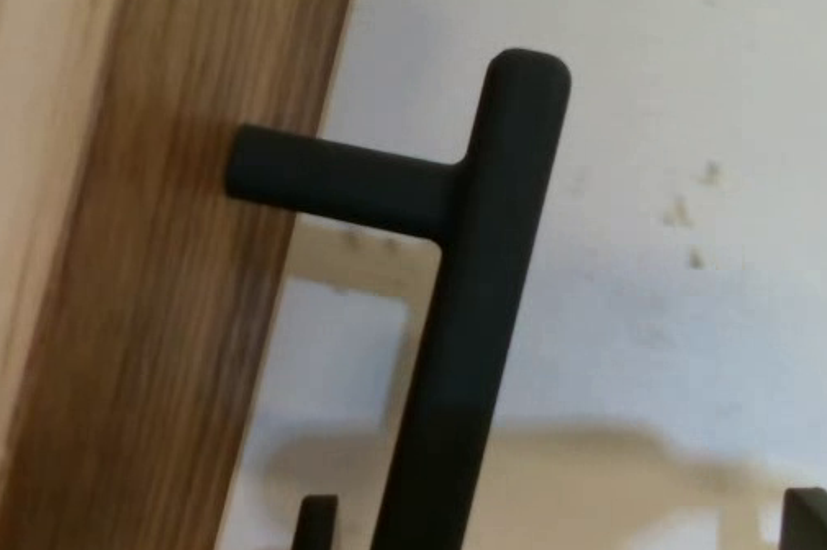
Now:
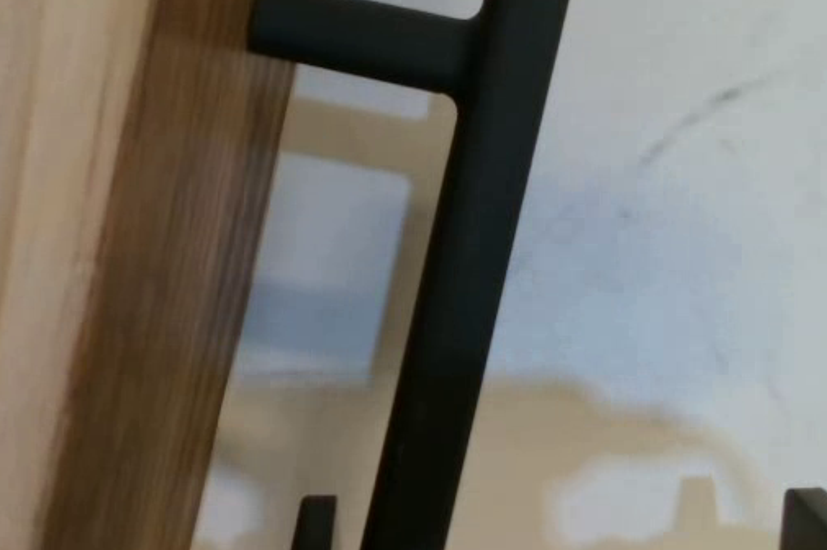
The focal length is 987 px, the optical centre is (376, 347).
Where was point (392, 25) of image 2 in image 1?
moved
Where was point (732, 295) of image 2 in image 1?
out of view
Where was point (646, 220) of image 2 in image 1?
out of view
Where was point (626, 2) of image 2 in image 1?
out of view
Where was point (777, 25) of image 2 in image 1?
out of view
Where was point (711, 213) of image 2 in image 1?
out of view
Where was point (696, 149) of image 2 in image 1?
out of view
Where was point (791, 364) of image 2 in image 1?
out of view
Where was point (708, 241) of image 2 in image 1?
out of view
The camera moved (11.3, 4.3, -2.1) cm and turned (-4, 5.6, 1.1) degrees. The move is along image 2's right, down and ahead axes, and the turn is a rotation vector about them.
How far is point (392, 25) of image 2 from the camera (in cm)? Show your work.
Same point in image 1: it moved, so can't triangulate
Depth by eye ≈ 15.8 cm
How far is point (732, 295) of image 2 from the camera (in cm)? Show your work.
Same point in image 1: out of view, so can't triangulate
Depth by eye ≈ 24.1 cm
